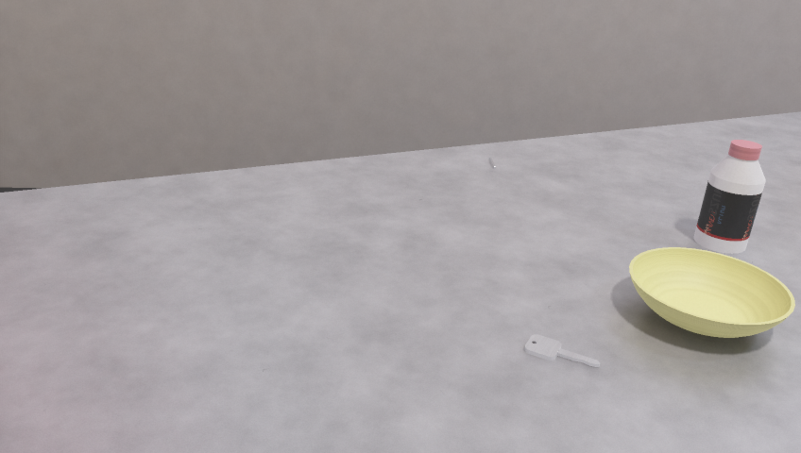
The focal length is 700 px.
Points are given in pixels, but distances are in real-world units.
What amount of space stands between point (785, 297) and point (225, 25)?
2.58 meters

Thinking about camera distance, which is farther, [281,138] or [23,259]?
[281,138]

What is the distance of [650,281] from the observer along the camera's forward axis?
65.7 centimetres

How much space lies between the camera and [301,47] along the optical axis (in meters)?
2.86

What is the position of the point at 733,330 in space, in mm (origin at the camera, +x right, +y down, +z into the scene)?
(269, 84, 562)

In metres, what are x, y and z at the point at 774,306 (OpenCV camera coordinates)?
(0.329, 0.070, 0.613)

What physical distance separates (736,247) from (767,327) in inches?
8.15

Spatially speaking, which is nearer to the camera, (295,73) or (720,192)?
(720,192)

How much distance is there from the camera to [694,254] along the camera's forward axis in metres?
0.68

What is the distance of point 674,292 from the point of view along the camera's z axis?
0.66m

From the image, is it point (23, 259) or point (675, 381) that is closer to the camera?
point (675, 381)

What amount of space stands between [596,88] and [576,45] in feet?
0.70

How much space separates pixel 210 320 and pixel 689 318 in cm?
39.5

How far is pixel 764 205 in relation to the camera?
0.89m

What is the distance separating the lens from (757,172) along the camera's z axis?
0.72 meters

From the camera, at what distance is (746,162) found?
72.2cm

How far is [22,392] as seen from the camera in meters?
0.49
